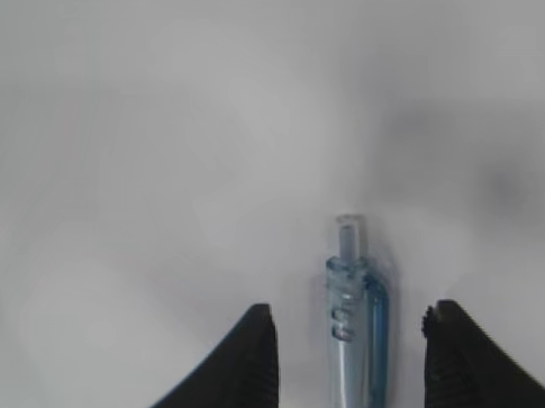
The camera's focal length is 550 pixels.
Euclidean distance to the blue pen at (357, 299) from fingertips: 1.4 cm
